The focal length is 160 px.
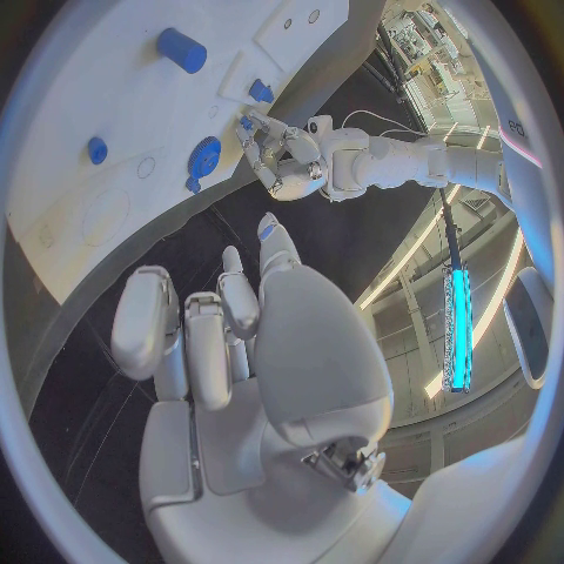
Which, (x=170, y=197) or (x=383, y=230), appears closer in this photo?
(x=170, y=197)

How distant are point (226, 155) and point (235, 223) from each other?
67.5 centimetres

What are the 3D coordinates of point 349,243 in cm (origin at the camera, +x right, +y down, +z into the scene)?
(46.8, -19.2, 95.0)

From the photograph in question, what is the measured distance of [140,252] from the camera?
22.6 cm

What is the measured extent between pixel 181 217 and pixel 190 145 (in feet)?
0.550

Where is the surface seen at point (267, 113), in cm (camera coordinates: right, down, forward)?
(-2.0, -28.5, 26.6)

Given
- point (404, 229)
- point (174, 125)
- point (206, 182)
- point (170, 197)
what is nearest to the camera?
point (174, 125)

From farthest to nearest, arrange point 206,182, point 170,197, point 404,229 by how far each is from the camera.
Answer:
point 404,229 → point 206,182 → point 170,197

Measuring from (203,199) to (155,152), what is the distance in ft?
0.744

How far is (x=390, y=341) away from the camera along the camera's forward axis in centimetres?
229.9

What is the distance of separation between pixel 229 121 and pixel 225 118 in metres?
0.017

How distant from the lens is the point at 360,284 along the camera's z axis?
1071 millimetres

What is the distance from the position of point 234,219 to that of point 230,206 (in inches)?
2.67

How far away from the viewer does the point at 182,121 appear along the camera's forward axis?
4.98 inches

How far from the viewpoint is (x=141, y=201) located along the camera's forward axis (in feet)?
0.508

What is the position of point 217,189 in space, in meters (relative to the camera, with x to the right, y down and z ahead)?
(-0.154, -0.192, 0.376)

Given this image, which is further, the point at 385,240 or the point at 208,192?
the point at 385,240

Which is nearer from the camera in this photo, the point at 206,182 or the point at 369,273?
the point at 206,182

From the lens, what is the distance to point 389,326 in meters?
2.454

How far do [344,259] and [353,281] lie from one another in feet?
0.539

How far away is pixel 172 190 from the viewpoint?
0.205 m

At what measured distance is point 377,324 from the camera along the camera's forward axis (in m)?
2.684

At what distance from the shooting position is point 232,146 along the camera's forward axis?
26.6 centimetres
